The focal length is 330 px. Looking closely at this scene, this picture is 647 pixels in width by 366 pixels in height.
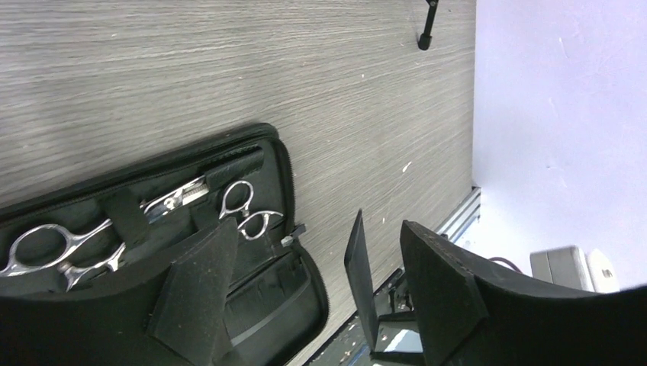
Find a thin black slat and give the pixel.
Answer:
(360, 278)

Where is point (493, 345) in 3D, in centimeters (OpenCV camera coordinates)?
(3.5, 3.4, 6.8)

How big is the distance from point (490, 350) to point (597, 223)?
73.7cm

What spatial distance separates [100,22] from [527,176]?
73.8 centimetres

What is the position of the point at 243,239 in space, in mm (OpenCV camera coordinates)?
(-66, 46, 270)

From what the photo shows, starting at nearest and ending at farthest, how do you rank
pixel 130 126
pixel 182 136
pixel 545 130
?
1. pixel 130 126
2. pixel 182 136
3. pixel 545 130

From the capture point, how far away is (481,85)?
667mm

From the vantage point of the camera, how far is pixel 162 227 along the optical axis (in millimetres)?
218

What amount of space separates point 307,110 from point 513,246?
0.664 m

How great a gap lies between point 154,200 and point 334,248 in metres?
0.218

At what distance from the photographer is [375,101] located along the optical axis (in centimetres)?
39.8

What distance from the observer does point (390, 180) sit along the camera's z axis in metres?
0.453

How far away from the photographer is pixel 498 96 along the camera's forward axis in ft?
2.148

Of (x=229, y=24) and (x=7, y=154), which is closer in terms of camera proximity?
(x=7, y=154)

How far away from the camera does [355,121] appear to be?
374 mm

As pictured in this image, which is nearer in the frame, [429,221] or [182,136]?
[182,136]

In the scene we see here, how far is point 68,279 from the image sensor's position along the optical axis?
0.182m

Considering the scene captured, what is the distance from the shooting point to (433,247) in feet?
0.343
